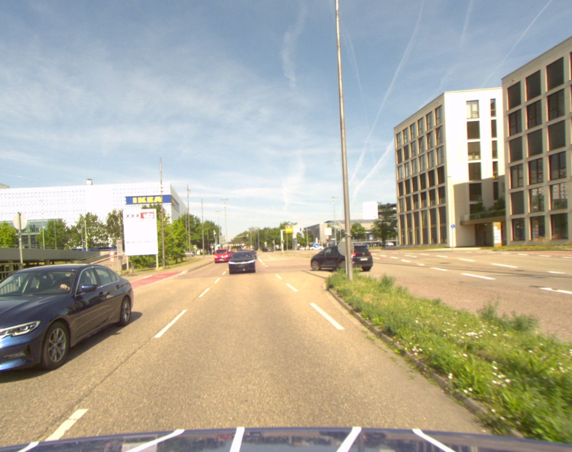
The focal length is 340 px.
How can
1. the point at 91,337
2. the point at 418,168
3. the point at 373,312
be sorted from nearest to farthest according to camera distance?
the point at 91,337
the point at 373,312
the point at 418,168

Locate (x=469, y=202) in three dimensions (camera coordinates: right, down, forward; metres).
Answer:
(30.20, -3.64, 63.88)

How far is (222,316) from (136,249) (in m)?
25.4

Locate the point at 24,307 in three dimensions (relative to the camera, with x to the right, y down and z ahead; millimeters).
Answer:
(-4090, 1253, 4756)

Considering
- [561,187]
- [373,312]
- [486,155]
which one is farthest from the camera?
[486,155]

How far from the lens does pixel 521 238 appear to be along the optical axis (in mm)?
50126

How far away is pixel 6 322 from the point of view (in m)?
3.98

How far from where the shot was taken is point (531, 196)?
160 feet

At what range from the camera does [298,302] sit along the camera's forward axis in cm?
1021

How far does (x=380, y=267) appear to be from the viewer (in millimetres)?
23706

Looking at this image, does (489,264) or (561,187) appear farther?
(561,187)

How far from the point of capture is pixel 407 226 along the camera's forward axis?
76.9 m

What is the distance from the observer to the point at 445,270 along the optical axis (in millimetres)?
20113

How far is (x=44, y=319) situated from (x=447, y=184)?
67.8m

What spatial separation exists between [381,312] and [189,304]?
20.2ft

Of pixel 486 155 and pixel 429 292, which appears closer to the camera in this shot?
pixel 429 292

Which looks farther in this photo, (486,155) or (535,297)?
(486,155)

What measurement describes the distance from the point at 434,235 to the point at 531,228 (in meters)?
20.0

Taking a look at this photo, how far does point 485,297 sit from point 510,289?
250cm

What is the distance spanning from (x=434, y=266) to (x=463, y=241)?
44461 mm

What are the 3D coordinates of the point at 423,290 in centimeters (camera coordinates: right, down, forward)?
(448, 224, 1216)

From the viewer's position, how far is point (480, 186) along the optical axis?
64253 mm

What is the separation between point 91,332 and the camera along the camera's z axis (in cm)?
544
